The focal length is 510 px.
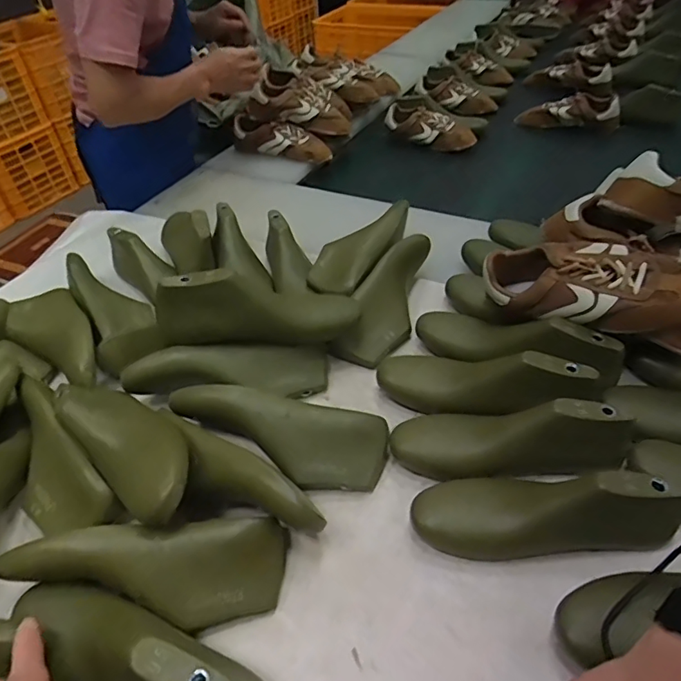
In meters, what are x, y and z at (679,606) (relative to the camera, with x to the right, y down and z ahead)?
(0.217, 0.170, 0.326)

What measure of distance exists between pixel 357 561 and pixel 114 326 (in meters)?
0.478

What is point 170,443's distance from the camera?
1.755ft

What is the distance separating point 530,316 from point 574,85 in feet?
4.267

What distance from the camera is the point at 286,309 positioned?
0.663m

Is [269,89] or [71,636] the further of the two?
[269,89]

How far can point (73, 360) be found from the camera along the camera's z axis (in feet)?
2.195

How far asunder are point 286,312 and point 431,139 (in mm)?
909

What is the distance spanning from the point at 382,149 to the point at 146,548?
4.023 feet

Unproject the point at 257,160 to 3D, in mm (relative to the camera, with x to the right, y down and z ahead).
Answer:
(-206, -449, 1268)

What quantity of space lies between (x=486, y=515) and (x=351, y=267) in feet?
1.295

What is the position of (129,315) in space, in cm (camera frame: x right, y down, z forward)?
(-31.8, -3.7, 76.7)

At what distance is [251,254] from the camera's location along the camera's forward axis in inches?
34.03

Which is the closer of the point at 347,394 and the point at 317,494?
the point at 317,494

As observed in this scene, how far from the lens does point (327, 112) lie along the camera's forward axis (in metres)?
1.261

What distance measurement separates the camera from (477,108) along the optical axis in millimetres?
1517

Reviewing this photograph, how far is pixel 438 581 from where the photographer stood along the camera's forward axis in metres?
0.510

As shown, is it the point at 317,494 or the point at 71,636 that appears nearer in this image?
the point at 71,636

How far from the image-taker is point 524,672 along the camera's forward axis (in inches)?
17.96

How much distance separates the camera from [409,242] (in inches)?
30.78

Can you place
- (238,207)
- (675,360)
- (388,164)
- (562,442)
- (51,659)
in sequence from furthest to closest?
(388,164) > (238,207) > (675,360) > (562,442) > (51,659)

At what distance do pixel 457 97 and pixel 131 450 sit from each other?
1.349m

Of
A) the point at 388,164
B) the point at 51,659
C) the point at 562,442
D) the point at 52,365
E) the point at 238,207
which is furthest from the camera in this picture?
the point at 388,164
